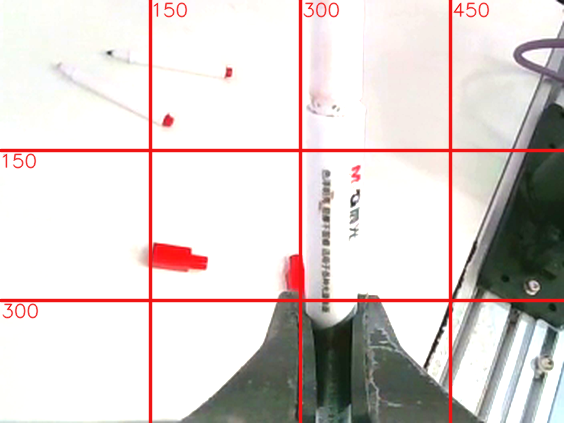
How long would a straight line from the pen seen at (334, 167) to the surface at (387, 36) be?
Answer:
450 mm.
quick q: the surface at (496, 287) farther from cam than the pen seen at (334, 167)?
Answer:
Yes.
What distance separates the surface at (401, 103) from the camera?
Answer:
493 mm.
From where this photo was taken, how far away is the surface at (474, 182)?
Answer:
473 mm.
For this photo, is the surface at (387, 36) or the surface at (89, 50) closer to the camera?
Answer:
The surface at (89, 50).
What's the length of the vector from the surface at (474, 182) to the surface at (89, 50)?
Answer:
297 mm.
